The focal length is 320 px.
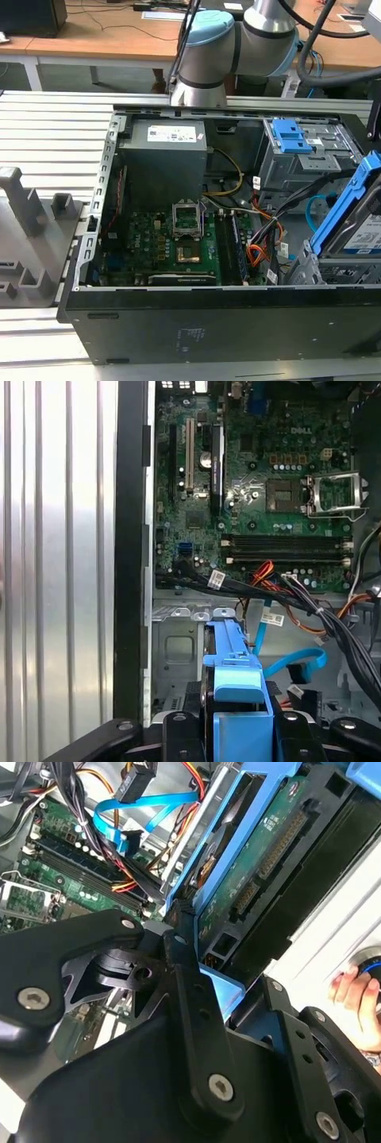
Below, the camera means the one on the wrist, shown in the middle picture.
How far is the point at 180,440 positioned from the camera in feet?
1.28

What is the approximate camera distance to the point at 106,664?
40.8 centimetres

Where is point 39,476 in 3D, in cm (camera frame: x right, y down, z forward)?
(-19.4, -12.2, 41.7)

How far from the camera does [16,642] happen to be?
41.3cm

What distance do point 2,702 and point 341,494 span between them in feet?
1.65

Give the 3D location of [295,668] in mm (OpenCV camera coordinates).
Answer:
(73, 68, 216)

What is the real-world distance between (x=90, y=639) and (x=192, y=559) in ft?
0.55

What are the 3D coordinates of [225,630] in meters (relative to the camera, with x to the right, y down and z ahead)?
(0.022, 0.037, 0.197)

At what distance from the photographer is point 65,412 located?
16.47 inches

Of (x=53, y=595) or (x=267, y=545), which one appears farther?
(x=53, y=595)

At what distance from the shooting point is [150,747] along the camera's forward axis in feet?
0.33

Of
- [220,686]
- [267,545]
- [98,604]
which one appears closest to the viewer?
[220,686]

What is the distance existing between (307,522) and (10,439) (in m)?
0.40

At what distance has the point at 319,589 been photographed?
0.38 metres

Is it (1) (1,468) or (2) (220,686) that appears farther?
(1) (1,468)

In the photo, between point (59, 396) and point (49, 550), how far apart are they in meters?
0.20

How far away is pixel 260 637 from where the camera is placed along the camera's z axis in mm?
342

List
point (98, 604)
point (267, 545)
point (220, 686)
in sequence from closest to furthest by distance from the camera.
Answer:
point (220, 686)
point (267, 545)
point (98, 604)

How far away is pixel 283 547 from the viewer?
1.233 ft

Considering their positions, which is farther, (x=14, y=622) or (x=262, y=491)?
(x=14, y=622)

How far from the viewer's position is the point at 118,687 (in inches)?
9.07

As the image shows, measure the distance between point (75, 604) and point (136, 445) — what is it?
246mm

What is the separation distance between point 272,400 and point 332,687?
1.206ft
